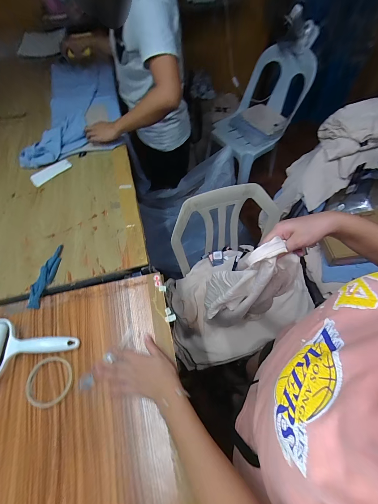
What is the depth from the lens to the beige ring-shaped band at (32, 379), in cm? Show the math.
Edges: (49, 356), (49, 408)
Physical span across the view ≈ 10.0 cm
Apparent span = 408 - 356 = 52 px
Focal length ≈ 240 px
Distance = focal length * physical span / apparent span = 240 * 10.0 / 52 = 46.2 cm
